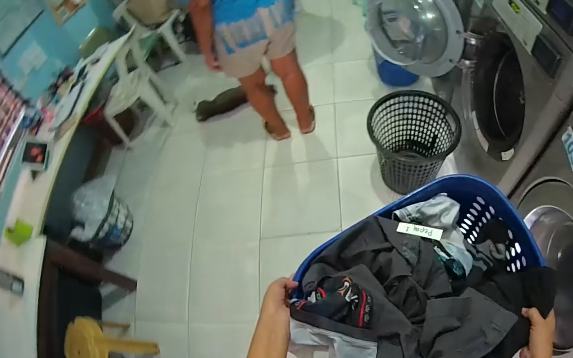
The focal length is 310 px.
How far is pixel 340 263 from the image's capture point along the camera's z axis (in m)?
0.53

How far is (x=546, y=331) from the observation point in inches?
11.26

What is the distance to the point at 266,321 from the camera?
0.43 meters

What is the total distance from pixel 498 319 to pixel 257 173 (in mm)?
1497

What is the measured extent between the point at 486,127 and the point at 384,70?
0.88m

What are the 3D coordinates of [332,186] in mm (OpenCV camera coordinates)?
(227, 36, 1520)

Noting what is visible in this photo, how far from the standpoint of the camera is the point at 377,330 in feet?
1.26

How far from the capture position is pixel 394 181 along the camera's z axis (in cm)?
130.3

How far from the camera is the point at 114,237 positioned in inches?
69.20

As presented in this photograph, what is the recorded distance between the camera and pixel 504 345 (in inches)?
12.84

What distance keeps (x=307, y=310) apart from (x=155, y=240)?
1.54 meters

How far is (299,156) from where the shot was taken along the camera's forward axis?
1.68 metres

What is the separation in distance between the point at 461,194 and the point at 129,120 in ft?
8.32

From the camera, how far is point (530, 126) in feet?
2.06

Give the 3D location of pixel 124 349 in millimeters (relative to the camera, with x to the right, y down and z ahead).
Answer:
(-1026, 912, 1431)

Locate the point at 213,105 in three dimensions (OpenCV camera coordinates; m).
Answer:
(-0.511, -0.502, 2.021)
